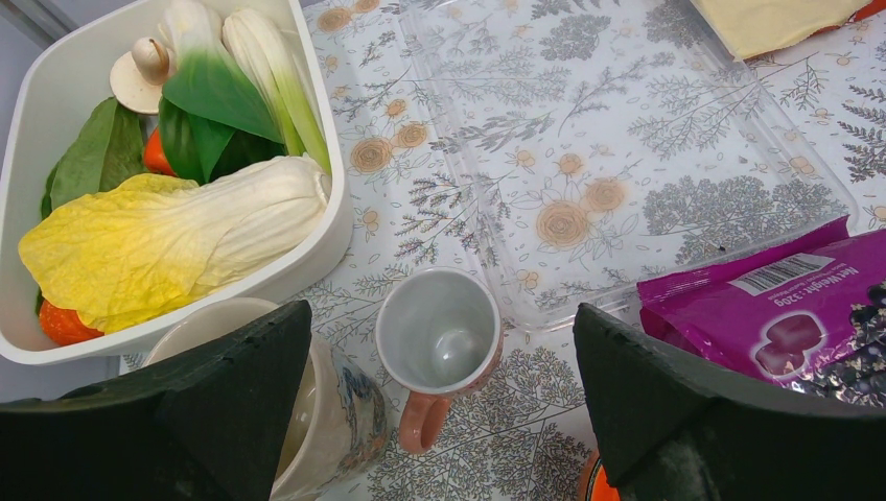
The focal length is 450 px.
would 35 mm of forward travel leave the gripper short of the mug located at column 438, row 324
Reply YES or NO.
YES

